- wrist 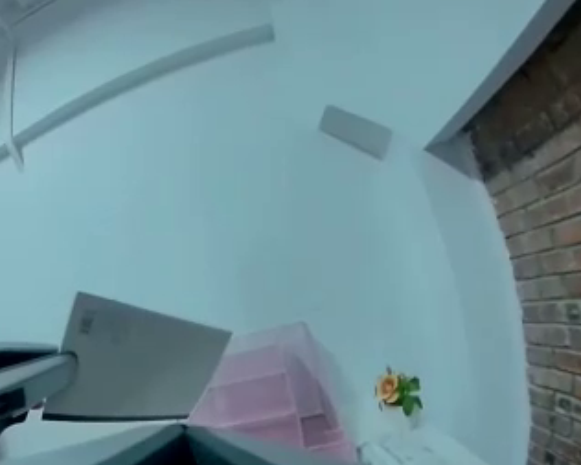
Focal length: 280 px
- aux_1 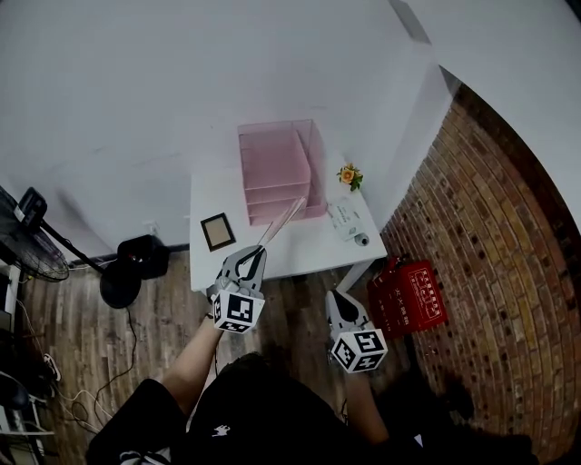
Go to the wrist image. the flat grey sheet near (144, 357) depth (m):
0.229
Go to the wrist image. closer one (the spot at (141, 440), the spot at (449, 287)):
spot at (141, 440)
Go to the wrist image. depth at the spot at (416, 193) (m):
0.813
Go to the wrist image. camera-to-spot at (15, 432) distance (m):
0.572
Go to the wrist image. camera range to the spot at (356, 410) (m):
0.763
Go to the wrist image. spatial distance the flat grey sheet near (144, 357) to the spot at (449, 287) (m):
0.760
